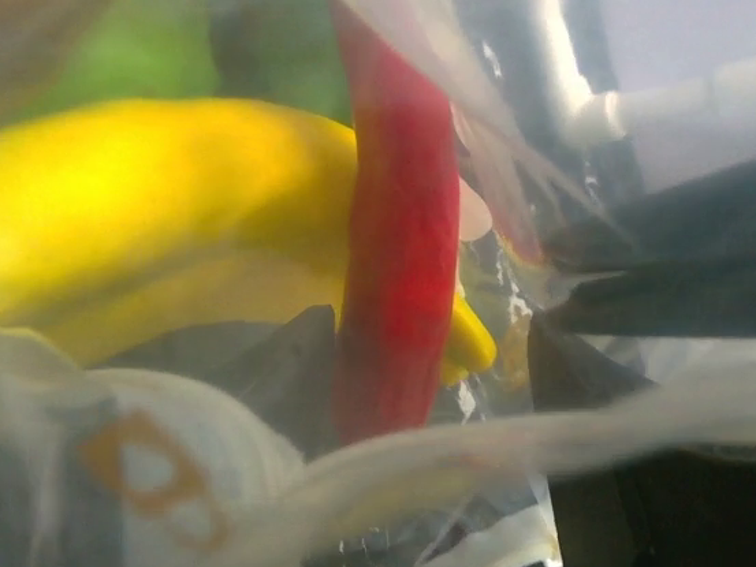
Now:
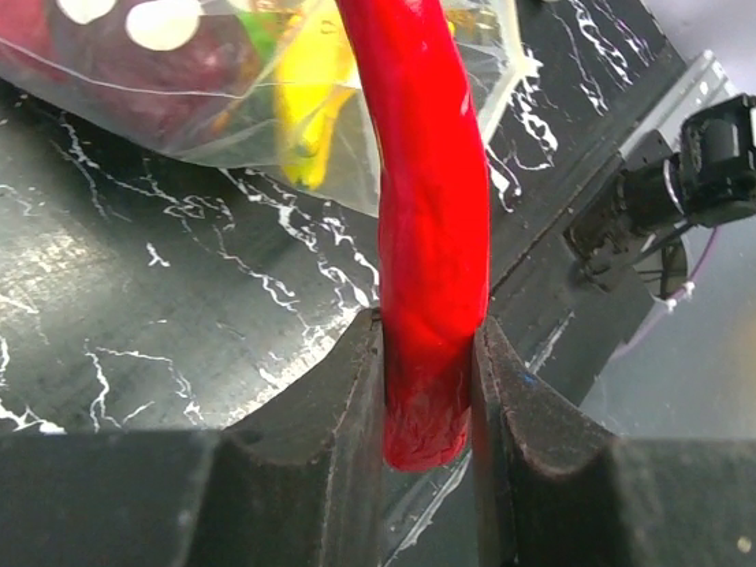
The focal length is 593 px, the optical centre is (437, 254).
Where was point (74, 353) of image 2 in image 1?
out of view
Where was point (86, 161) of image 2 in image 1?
out of view
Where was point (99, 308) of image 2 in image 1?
out of view
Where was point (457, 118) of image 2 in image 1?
moved
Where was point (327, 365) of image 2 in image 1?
on the gripper
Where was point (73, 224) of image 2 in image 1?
out of view
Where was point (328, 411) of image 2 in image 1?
on the gripper
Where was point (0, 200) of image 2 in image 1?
out of view
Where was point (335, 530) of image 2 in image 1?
on the gripper
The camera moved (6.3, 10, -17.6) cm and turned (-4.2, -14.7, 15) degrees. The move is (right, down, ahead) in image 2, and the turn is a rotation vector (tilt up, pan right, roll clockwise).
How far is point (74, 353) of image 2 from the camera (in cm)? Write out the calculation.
In image 1: out of view, so can't triangulate
Depth: about 29.7 cm
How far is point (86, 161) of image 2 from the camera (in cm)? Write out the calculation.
In image 1: out of view, so can't triangulate
Depth: about 32.0 cm
